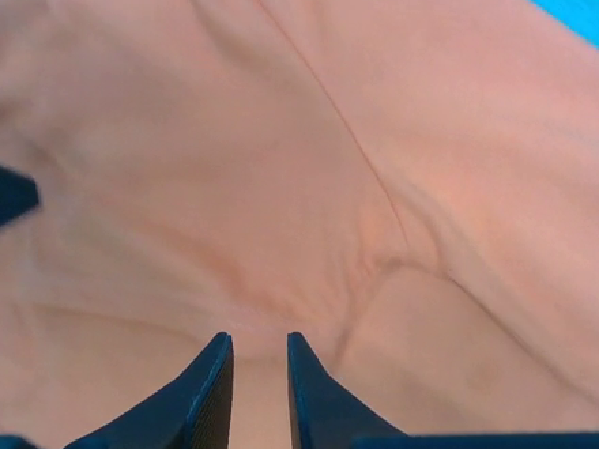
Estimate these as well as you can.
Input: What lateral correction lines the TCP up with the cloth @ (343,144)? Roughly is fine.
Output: 0.03 m to the right.
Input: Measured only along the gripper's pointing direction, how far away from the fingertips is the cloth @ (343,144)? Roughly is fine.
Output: Something like 0.09 m.
